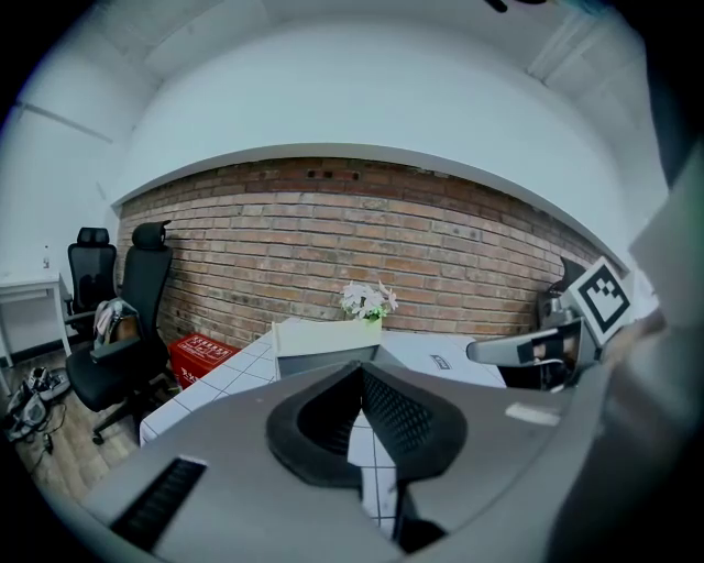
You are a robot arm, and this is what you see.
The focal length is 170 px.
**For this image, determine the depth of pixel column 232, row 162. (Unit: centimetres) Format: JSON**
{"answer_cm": 58.9}

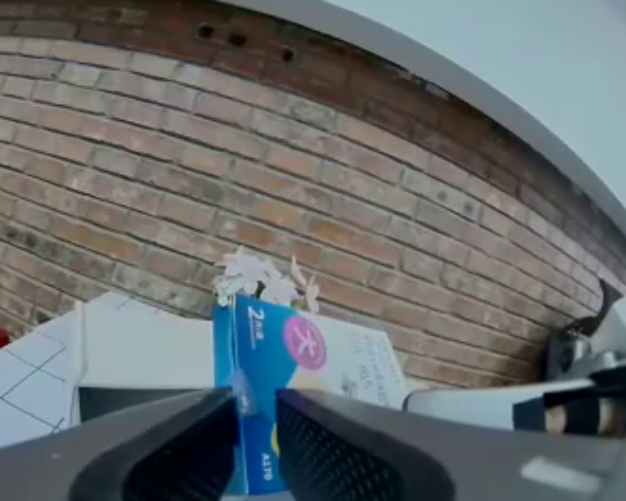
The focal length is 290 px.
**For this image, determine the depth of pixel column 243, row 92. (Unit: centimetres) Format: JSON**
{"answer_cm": 55.6}

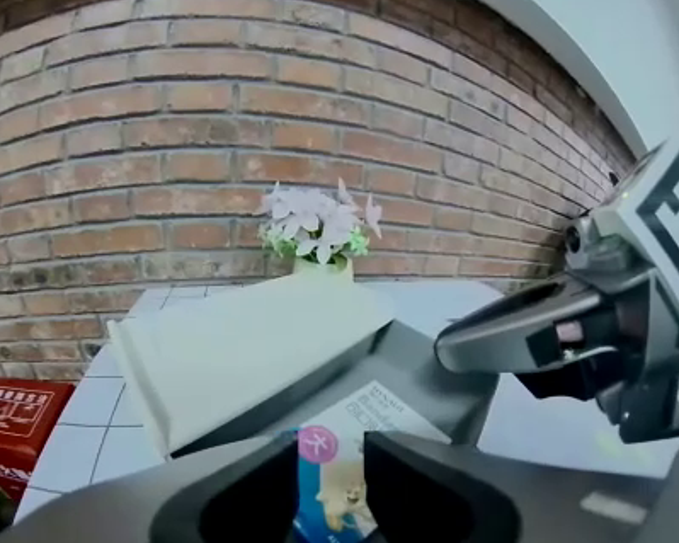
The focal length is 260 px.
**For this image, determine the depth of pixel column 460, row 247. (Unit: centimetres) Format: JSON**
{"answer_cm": 63.8}

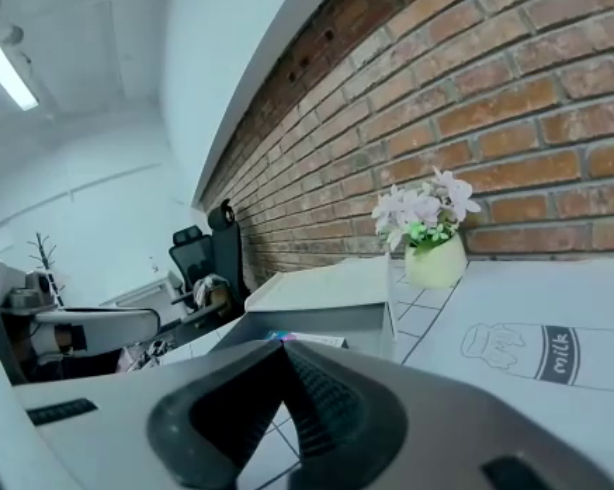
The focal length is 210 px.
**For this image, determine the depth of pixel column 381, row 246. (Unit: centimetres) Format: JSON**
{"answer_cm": 58.6}

